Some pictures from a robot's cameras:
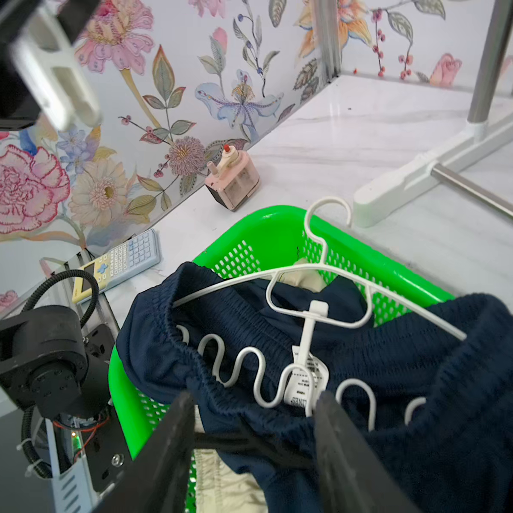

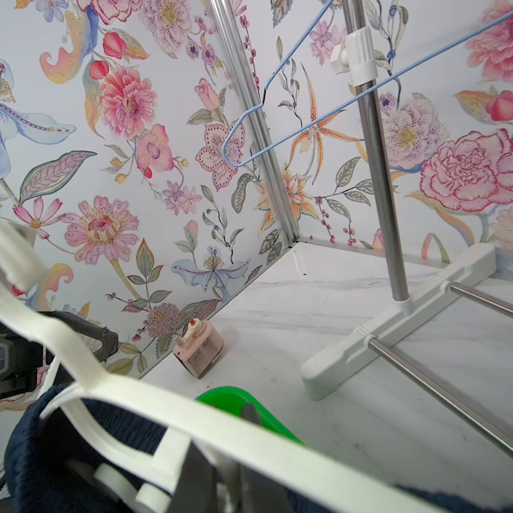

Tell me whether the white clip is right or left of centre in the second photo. Right
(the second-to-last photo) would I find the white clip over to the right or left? Left
